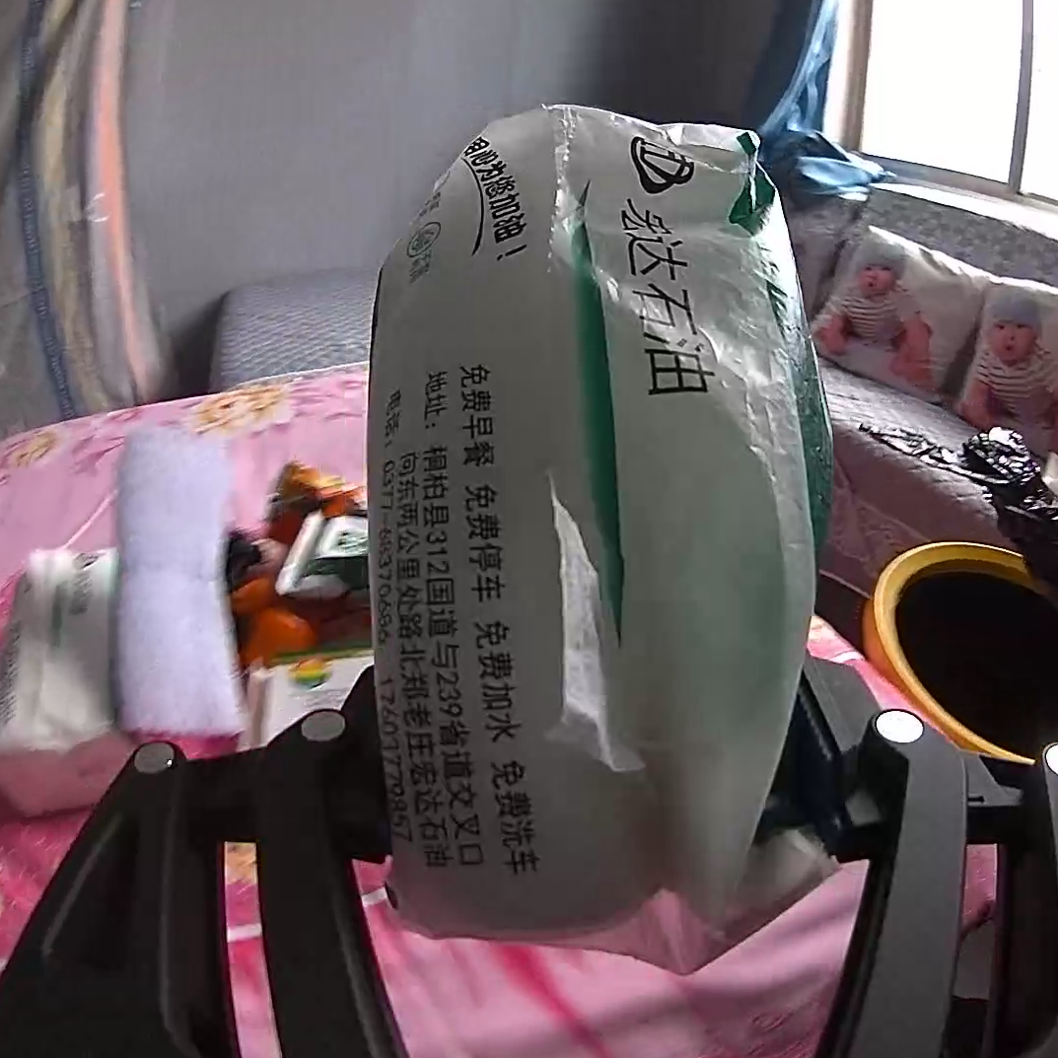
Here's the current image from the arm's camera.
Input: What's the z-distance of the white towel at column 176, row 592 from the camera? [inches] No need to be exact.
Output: 9
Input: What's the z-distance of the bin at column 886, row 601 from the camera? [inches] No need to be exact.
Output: 17
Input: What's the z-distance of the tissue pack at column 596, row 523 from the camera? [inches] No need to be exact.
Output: 3
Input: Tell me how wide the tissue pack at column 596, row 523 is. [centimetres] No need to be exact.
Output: 6
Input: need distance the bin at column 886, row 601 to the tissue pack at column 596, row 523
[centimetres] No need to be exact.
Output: 44
